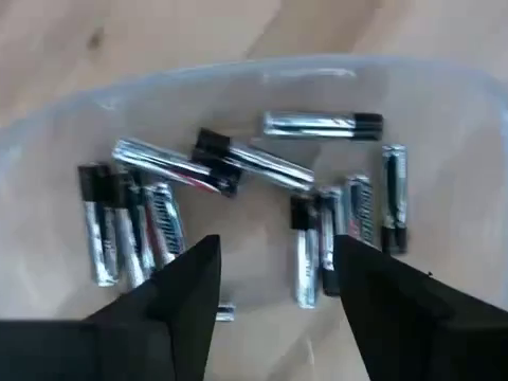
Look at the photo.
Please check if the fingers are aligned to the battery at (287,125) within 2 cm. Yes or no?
No.
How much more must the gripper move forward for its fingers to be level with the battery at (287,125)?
About 4.5 cm, forward only.
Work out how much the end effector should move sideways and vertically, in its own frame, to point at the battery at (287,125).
Shift 0.5 cm right and 3.4 cm up.
